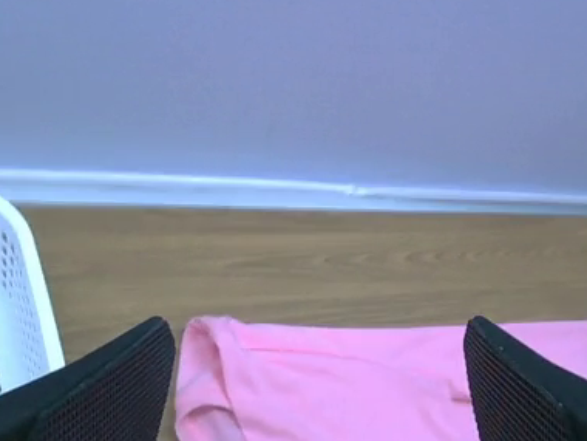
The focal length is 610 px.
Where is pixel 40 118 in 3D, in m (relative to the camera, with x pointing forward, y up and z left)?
(0.547, 0.088, 0.218)

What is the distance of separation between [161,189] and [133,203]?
0.04m

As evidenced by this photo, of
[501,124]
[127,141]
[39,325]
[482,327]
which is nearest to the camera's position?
[482,327]

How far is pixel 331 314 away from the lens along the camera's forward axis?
553 millimetres

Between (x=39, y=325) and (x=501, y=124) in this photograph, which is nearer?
(x=39, y=325)

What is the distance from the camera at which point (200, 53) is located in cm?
52.0

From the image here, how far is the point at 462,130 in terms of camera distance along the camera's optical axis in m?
0.65

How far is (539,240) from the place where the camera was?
27.39 inches

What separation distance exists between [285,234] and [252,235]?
0.110 feet

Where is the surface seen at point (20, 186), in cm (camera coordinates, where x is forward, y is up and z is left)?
(57.3, 3.0, 24.8)

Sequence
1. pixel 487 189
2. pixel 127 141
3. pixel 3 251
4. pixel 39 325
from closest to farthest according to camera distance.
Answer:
pixel 39 325 < pixel 3 251 < pixel 127 141 < pixel 487 189

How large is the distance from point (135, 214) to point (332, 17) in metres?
0.25

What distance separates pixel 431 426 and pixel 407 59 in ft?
1.07

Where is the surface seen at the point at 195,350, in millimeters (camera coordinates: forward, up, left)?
(495, -106, 79)

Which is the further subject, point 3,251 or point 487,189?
point 487,189

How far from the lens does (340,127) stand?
2.015ft

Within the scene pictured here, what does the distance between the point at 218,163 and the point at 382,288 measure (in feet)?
0.68

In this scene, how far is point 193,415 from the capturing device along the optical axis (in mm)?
458

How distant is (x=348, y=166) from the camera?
0.67 meters

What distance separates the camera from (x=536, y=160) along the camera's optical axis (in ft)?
2.33

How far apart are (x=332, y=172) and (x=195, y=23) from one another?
234mm

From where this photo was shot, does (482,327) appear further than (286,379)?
No

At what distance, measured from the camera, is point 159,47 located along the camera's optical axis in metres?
0.51
